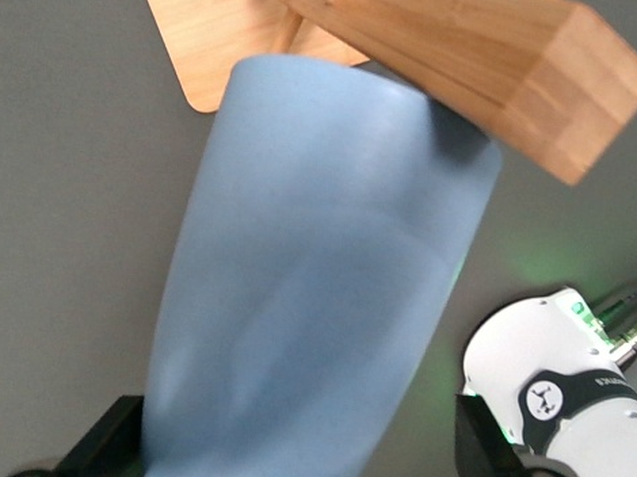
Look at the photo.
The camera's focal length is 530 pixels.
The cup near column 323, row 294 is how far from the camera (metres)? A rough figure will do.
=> 0.12 metres
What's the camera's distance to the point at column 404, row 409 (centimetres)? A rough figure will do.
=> 63 centimetres
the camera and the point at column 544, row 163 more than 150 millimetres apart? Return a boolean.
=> False
